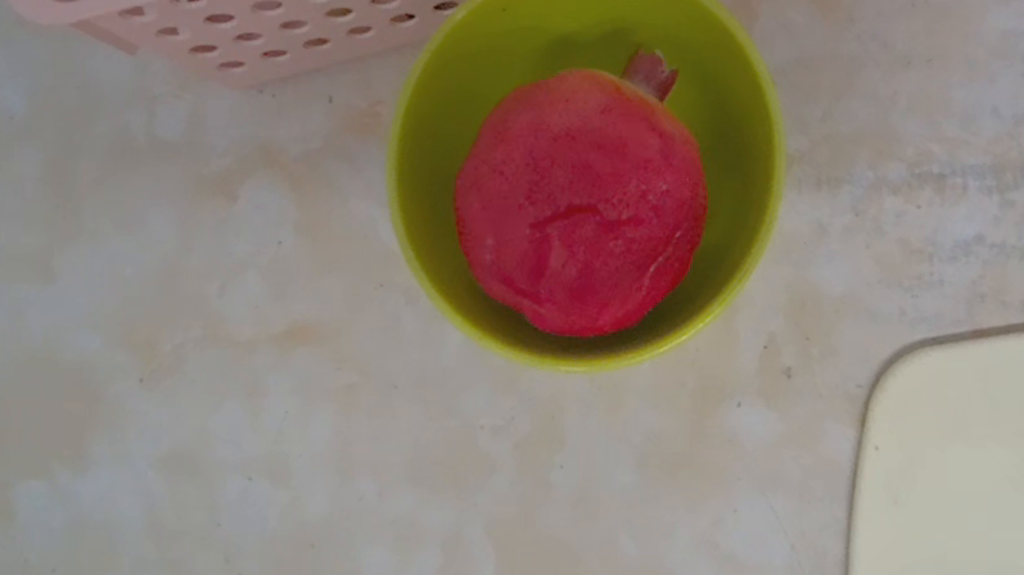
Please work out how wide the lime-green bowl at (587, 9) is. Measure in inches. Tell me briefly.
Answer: In reality, the lime-green bowl at (587, 9) is 4.3 in wide.
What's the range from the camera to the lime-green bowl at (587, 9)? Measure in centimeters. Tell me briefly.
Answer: Measured from the camera, the lime-green bowl at (587, 9) is 26.0 cm away.
